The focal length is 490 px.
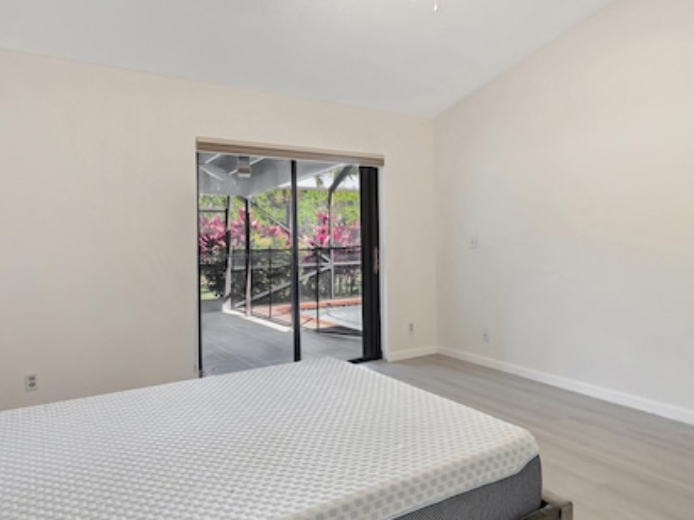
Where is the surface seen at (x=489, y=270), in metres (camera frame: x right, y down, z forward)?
(1.25, 0.08, 4.25)

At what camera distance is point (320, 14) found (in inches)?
121

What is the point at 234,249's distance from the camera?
4.33 m

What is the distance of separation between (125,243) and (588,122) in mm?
3385

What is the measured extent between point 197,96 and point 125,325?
1732 mm

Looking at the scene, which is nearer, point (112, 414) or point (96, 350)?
point (112, 414)

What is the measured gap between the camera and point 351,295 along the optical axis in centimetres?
487

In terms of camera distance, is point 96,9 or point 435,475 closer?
point 435,475

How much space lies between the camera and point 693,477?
2281 mm

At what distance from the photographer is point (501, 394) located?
3.57 meters

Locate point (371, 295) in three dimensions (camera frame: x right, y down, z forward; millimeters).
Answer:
(241, 338, 4752)

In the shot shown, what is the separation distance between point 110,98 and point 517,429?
3238 millimetres

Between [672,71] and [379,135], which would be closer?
[672,71]

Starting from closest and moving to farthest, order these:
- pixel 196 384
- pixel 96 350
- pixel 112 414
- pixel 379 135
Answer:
pixel 112 414, pixel 196 384, pixel 96 350, pixel 379 135

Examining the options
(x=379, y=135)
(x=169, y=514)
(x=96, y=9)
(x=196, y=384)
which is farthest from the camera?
(x=379, y=135)

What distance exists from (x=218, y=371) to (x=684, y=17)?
4.12 m

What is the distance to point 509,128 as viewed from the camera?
4.04 m

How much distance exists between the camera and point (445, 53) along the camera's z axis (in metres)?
3.66

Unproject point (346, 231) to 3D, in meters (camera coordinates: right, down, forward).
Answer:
(0.00, -0.28, 4.72)

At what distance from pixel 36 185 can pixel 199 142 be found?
109 centimetres

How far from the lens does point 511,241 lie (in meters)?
4.04

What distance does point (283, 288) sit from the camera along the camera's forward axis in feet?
14.6

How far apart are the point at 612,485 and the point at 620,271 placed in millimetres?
1576
